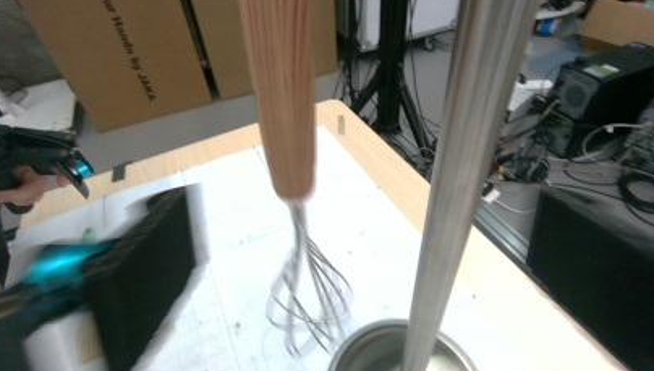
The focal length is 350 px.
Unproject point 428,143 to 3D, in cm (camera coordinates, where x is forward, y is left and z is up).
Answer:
(147.6, -42.3, 17.6)

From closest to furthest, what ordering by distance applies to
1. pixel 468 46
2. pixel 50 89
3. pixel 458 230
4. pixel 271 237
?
pixel 468 46
pixel 458 230
pixel 271 237
pixel 50 89

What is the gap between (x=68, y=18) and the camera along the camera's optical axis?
147.6 centimetres

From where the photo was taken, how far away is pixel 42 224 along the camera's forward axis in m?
0.52

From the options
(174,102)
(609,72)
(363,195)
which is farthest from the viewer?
(174,102)

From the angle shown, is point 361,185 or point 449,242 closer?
point 449,242

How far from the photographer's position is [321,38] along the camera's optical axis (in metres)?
2.00

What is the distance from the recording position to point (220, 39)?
177.3 centimetres

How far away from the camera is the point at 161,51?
5.589 ft

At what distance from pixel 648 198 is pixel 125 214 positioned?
1623mm

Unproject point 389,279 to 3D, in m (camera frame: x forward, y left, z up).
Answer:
(0.408, -0.072, -0.109)

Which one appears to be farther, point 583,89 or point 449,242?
point 583,89

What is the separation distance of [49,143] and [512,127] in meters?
1.66

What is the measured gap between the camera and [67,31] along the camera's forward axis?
149.9 cm

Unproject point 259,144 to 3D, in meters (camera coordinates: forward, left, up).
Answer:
(0.632, 0.121, 0.073)

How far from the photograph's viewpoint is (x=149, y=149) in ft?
5.55

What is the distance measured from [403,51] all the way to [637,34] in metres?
1.39

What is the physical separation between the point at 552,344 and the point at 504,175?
117.7cm

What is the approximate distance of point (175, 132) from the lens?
5.847 feet

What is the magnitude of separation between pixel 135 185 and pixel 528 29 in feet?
2.03

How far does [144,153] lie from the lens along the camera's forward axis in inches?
65.83

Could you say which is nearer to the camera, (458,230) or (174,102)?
(458,230)

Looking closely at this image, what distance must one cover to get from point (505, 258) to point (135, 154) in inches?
66.85
